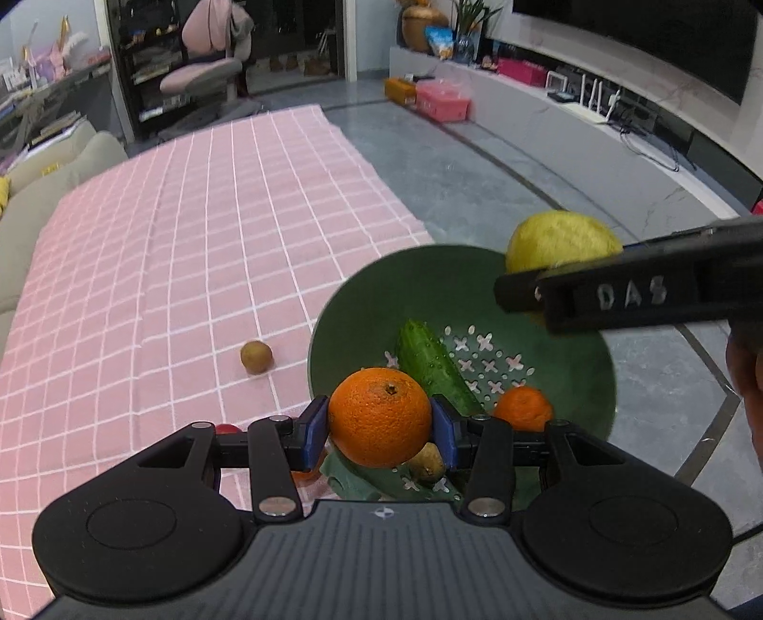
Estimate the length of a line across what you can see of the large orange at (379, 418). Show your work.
True size ≈ 4.0 cm
Endpoints: (378, 468), (381, 367)
Apparent size = sqrt((381 - 378)^2 + (468 - 367)^2) = 101 px
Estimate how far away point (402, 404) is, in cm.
13.0
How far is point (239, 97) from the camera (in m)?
1.767
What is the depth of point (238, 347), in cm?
30.4
